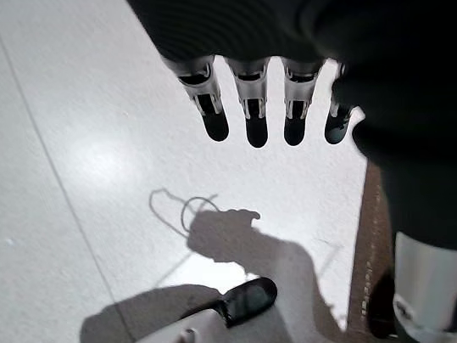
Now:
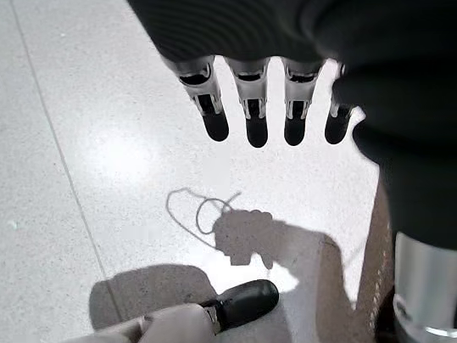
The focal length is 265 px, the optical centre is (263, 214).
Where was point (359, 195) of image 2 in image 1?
[345, 193]
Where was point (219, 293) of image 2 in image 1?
[222, 293]
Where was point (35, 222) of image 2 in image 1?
[32, 237]
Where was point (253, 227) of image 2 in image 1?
[249, 229]
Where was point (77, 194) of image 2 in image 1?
[73, 207]
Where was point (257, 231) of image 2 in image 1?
[252, 232]
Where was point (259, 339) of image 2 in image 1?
[261, 334]
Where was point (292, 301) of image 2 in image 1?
[289, 296]
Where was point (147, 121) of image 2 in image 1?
[139, 132]
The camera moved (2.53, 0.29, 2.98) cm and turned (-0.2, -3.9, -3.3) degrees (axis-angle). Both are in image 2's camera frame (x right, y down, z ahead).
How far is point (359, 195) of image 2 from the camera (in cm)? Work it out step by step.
Match in image 1: (345, 193)
Lens distortion: small
Corrected for the turn = (345, 193) rotated by (0.2, 3.9, 3.3) degrees = (366, 197)
Disparity in x = 366 - 359 = 7 px, too small to triangulate
Estimated depth ≈ 55.6 cm
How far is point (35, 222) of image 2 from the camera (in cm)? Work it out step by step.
Match in image 1: (32, 237)
Lens distortion: small
Corrected for the turn = (32, 237) rotated by (0.2, 3.9, 3.3) degrees = (61, 223)
Disparity in x = 61 - 35 = 26 px
Pixels from centre = 61 - 263 = -202 px
Depth = (focal length * move right - pixels from centre * move ahead) / disparity = (265 * 2.53 - (-202) * 2.98) / 26 = (670.45 - (-601.96)) / 26 = 1272.41 / 26 = 48.9 cm
